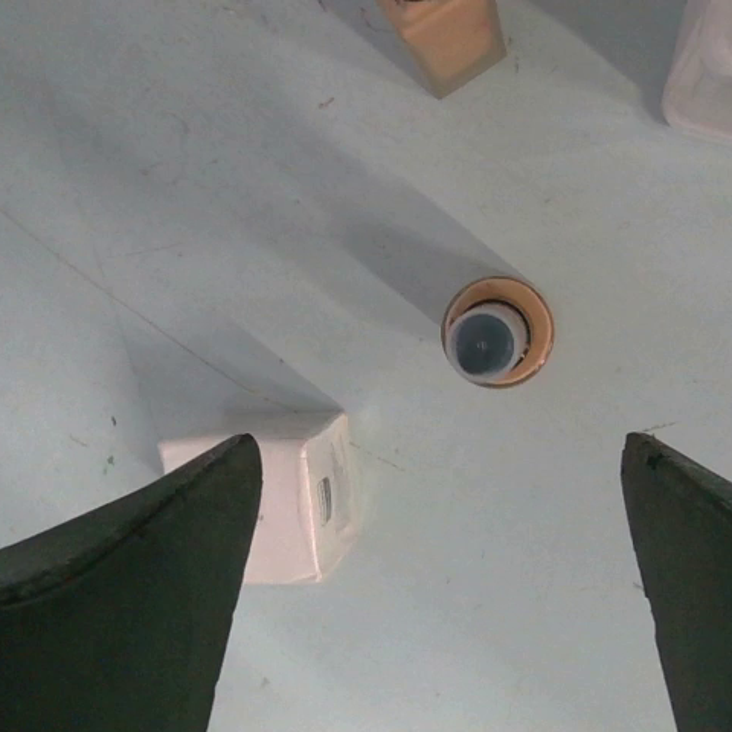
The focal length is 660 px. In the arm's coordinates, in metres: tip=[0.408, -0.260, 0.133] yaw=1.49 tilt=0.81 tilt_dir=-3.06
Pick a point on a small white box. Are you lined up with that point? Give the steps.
Small white box: pixel (307, 526)
Spot straight below the gripper: (490, 387)
Offset right in the image ≈ -0.061 m
Offset up in the image ≈ -0.047 m
Image right, in the arm's axes = (cos(yaw), sin(yaw)) = (cos(1.49), sin(1.49)) = (0.081, 0.997)
Image up, in the arm's axes = (-sin(yaw), cos(yaw)) = (-0.997, 0.081)
Move = offset right × image right + offset up × image up = -0.061 × (0.081, 0.997) + (-0.047) × (-0.997, 0.081) = (0.042, -0.065) m
New position = tip + move = (0.408, -0.260) + (0.042, -0.065) = (0.450, -0.325) m
Length of the move = √(0.042² + (-0.065)²) = 0.077 m
Lined up (within 0.02 m)? 0.077 ≥ 0.02, so no
